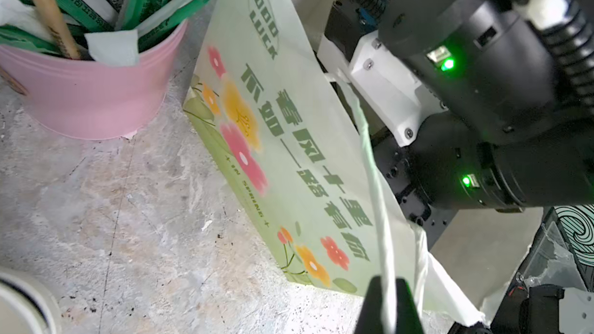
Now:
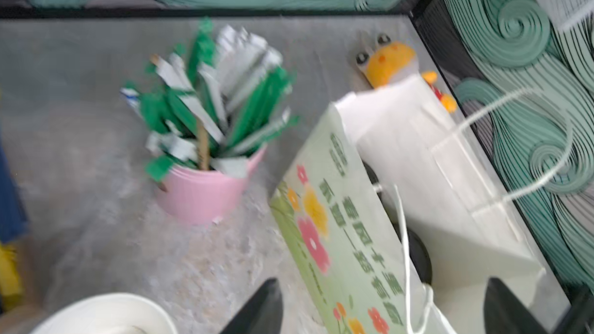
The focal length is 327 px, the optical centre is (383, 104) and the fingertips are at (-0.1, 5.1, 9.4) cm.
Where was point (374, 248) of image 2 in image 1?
[327, 167]
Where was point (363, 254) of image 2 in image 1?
[311, 174]
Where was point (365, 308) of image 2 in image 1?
[317, 236]
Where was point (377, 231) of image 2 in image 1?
[333, 144]
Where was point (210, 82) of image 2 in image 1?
out of view
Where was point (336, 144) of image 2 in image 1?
[259, 0]
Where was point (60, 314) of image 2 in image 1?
out of view
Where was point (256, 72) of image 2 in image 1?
out of view
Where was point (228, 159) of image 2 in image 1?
[98, 34]
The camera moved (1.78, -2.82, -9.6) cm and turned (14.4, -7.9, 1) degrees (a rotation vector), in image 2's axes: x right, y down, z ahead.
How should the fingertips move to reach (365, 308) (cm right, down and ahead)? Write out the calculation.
In image 1: (317, 236)
Lens distortion: small, but non-square pixels can throw off triangulation
Depth by eye ≈ 32.1 cm
Right of the camera ≈ -1.8 cm
Down from the camera ≈ 18.7 cm
Offset = (right, down, depth) - fingertips = (-1.8, 18.7, 32.1) - (-0.1, 5.1, 9.4) = (-1.7, 13.6, 22.7) cm
Between the fingers? no
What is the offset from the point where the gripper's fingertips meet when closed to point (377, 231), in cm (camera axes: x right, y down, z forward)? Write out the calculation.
In image 1: (333, 144)
Lens distortion: small
Corrected for the turn = (333, 144) rotated by (-14.4, 7.9, -1) degrees = (378, 232)
Shift in x = 378 - 377 = 1 px, too small to triangulate
Depth by eye ≈ 26.0 cm
Right of the camera ≈ -0.5 cm
Down from the camera ≈ 9.4 cm
Offset = (right, down, depth) - fingertips = (-0.5, 9.4, 26.0) - (-0.1, 5.1, 9.4) = (-0.4, 4.3, 16.6) cm
Between the fingers? no
